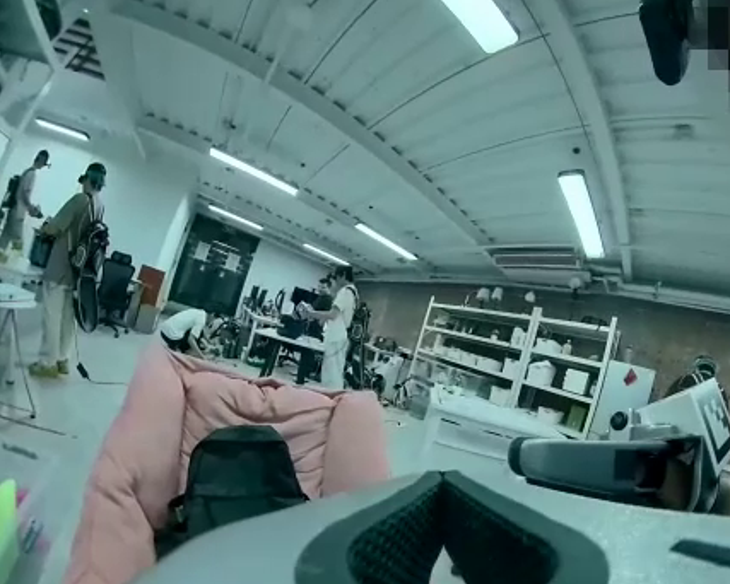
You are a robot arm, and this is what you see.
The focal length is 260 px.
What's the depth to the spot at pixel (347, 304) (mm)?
Roughly 2557 mm.
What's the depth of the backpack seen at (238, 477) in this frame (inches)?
Depth: 17.3 in.
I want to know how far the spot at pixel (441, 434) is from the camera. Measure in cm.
Somewhere near 123.0 cm.
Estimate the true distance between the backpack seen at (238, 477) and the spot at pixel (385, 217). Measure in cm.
Somewhere around 432.7 cm.
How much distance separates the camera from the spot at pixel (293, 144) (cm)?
That's 329.8 cm.
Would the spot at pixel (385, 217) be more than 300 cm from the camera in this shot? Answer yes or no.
Yes
